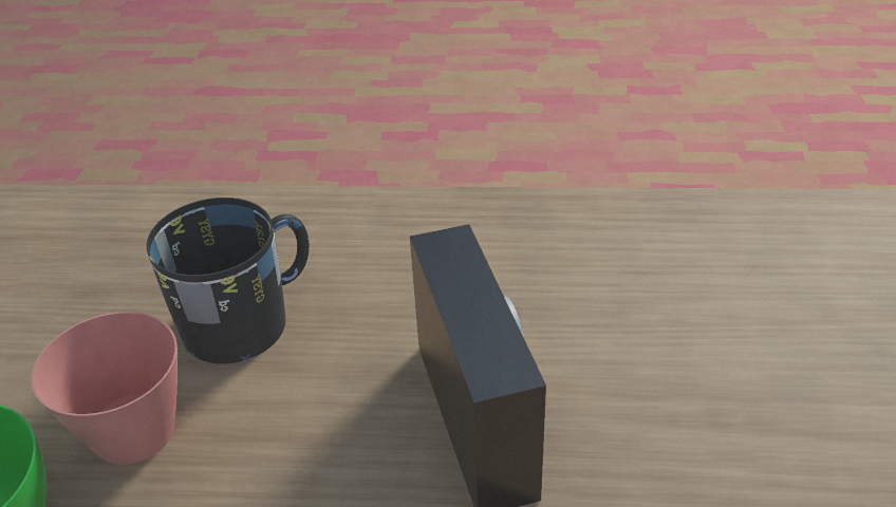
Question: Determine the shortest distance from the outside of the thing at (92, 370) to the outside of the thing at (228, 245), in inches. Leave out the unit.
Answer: 1

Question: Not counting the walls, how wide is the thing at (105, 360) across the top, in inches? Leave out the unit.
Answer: 4

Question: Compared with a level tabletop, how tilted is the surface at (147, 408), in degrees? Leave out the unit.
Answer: 77

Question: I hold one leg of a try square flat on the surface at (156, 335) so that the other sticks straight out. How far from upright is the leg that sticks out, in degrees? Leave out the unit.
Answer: 78

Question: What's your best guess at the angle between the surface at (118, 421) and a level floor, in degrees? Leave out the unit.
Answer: 78

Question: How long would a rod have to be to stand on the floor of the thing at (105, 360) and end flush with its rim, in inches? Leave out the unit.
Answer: 3

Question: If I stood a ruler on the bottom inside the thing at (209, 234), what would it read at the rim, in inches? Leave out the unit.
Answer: 4

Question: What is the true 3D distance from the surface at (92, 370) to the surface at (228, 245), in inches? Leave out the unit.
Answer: 6

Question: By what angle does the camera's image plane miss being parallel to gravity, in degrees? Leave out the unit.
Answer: 40

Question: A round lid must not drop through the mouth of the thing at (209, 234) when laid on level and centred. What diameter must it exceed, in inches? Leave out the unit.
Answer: 4

